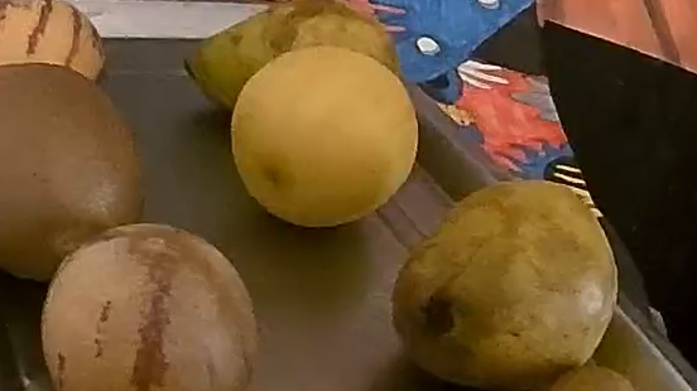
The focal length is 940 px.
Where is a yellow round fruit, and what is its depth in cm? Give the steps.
Position in the image: (326, 133)
Edges: (232, 149), (416, 123)
Apparent size = √((416 - 232)² + (149 - 123)²) = 186 px
Real size ≈ 5.7 cm
Depth = focal length × real size / apparent size = 940 × 5.7 / 186 = 28.8 cm
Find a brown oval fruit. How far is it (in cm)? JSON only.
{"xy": [38, 167], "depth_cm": 22.1}
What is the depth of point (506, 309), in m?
0.22
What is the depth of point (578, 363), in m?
0.23
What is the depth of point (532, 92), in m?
0.41
